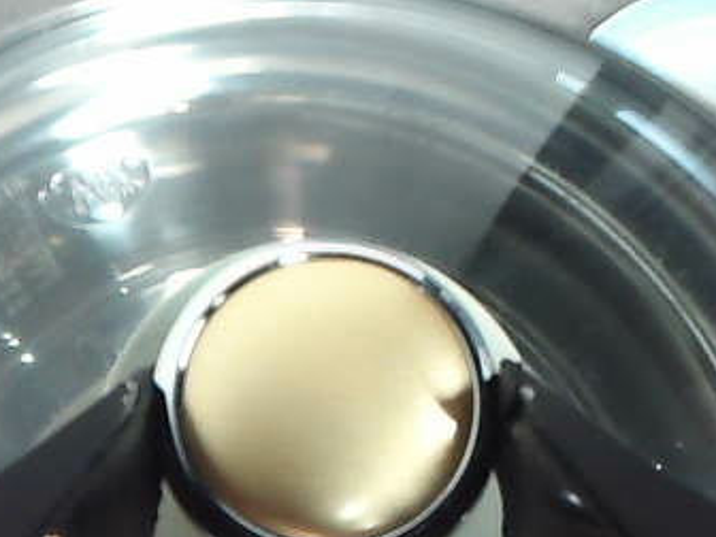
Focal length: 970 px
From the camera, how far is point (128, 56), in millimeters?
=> That's 216 millimeters.
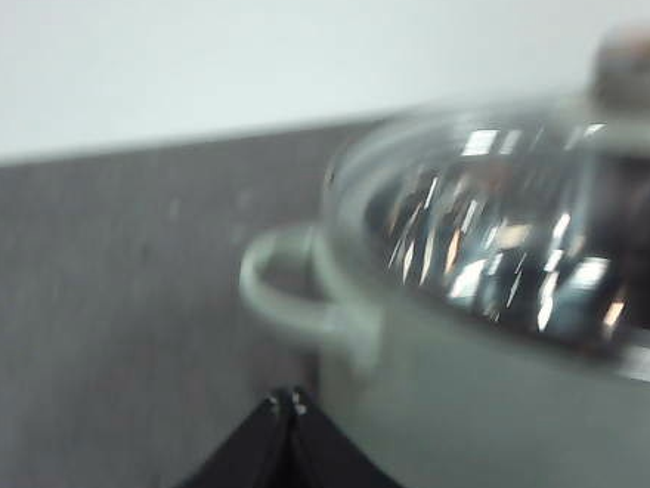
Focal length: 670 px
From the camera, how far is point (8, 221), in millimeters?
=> That's 582 millimeters.
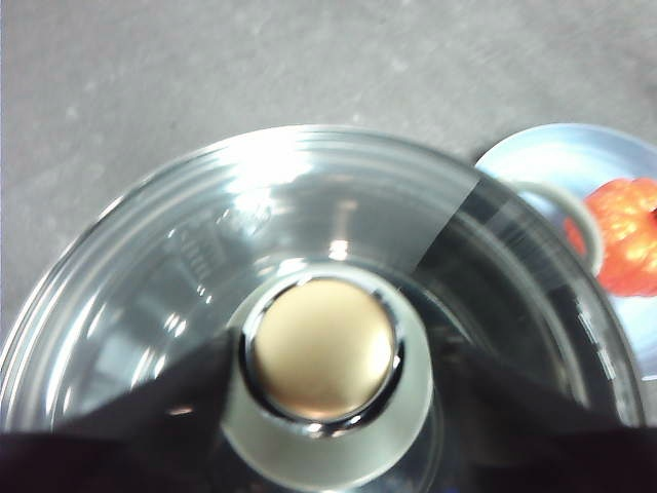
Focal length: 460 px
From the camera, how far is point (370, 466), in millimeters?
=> That's 136 millimeters.
